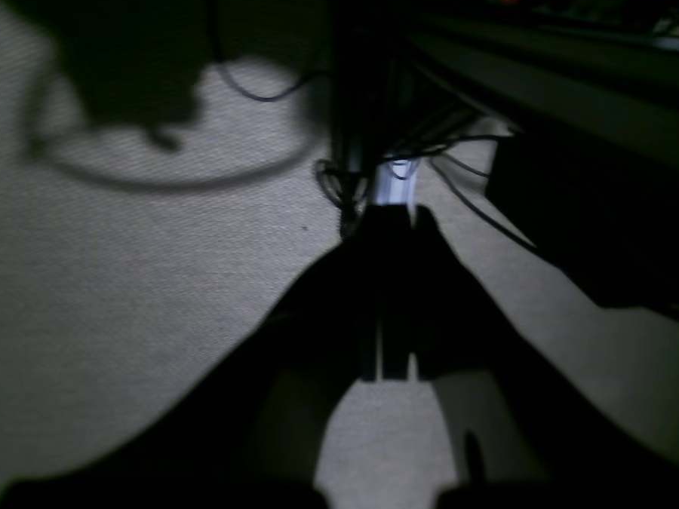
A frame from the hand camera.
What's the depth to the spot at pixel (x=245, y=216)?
Approximately 62.9 centimeters.

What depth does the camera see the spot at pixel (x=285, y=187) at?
Maybe 61.1 centimeters.

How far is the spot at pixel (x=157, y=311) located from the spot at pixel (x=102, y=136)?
Just about 27.8 centimeters.

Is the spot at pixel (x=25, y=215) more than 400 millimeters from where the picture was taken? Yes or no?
yes

